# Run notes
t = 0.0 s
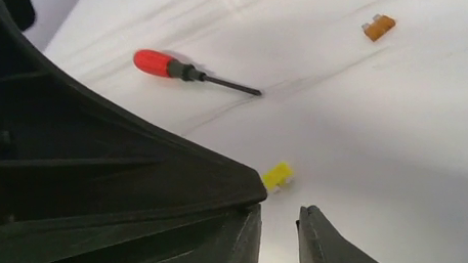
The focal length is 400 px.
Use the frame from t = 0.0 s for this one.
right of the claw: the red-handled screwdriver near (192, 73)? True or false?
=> false
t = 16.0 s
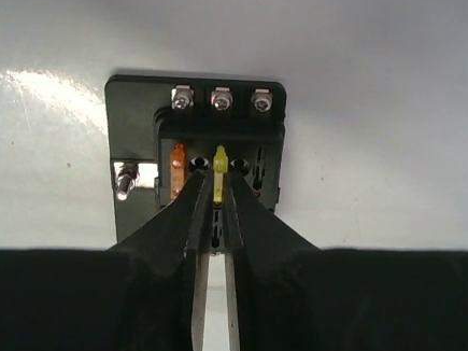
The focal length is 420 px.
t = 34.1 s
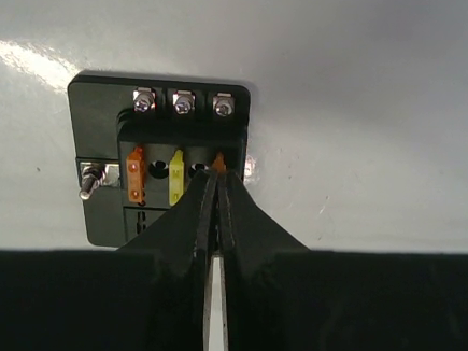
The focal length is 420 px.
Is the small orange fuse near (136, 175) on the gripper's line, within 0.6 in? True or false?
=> false
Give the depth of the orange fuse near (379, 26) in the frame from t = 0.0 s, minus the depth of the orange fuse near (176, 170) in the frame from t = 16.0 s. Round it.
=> 4 in
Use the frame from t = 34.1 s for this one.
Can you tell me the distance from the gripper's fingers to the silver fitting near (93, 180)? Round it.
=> 2 in
